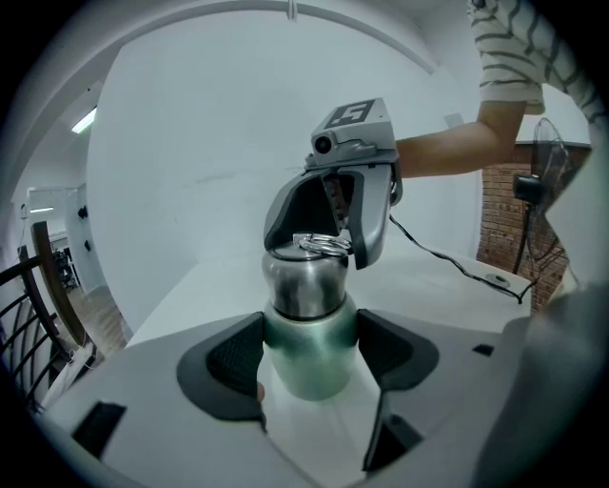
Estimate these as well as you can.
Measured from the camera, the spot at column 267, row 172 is 45.4 centimetres away.
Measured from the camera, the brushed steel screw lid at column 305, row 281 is 6.4 centimetres away.
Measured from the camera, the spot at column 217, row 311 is 23.3 centimetres away.
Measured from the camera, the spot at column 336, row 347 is 6.8 centimetres away.
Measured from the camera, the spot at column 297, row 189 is 14.2 centimetres away.
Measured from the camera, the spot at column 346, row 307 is 7.4 centimetres away.
